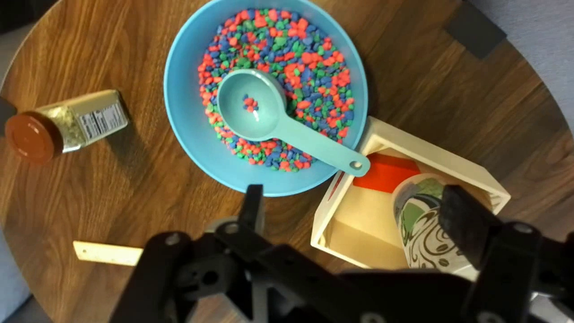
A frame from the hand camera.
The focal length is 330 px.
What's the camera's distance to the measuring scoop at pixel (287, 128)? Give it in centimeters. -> approx. 27.5 centimetres
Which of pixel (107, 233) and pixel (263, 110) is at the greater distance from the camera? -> pixel (107, 233)
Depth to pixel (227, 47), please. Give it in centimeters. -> approx. 29.1 centimetres
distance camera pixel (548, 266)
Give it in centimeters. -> approx. 11.0 centimetres
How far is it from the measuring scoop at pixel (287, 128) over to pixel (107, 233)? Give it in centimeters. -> approx. 33.1 centimetres
